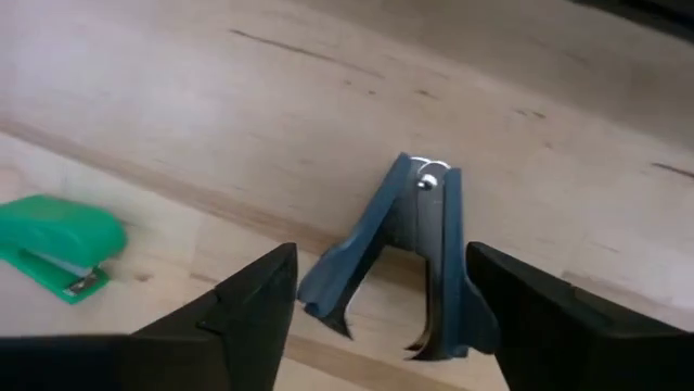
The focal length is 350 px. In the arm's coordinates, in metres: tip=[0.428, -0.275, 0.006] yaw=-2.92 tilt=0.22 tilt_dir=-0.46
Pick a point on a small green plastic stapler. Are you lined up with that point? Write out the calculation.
Small green plastic stapler: at (56, 244)
Where the gripper would land: (385, 256)
Error right in the image ≈ -0.101 m
Error up in the image ≈ 0.003 m
Image right, in the arm's axes = (cos(yaw), sin(yaw)) = (cos(-2.92), sin(-2.92)) = (-0.976, -0.220)
Image up, in the arm's axes = (-sin(yaw), cos(yaw)) = (0.220, -0.976)
Move = error right * image right + error up * image up = -0.101 * (-0.976, -0.220) + 0.003 * (0.220, -0.976) = (0.099, 0.019) m
Target = tip + move = (0.428, -0.275) + (0.099, 0.019) = (0.527, -0.256) m
Length of the move = sqrt(0.099^2 + 0.019^2) = 0.101 m
Lined up (within 0.02 m)? 0.101 >= 0.02, so no
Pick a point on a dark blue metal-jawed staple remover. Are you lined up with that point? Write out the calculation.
Dark blue metal-jawed staple remover: at (429, 223)
Where the gripper would land: (385, 256)
Error right in the image ≈ 0.013 m
Error up in the image ≈ 0.015 m
Image right, in the arm's axes = (cos(yaw), sin(yaw)) = (cos(-2.92), sin(-2.92)) = (-0.976, -0.220)
Image up, in the arm's axes = (-sin(yaw), cos(yaw)) = (0.220, -0.976)
Move = error right * image right + error up * image up = 0.013 * (-0.976, -0.220) + 0.015 * (0.220, -0.976) = (-0.009, -0.017) m
Target = tip + move = (0.428, -0.275) + (-0.009, -0.017) = (0.419, -0.292) m
Length of the move = sqrt((-0.009)^2 + (-0.017)^2) = 0.019 m
Lined up (within 0.02 m)? 0.019 < 0.02, so yes
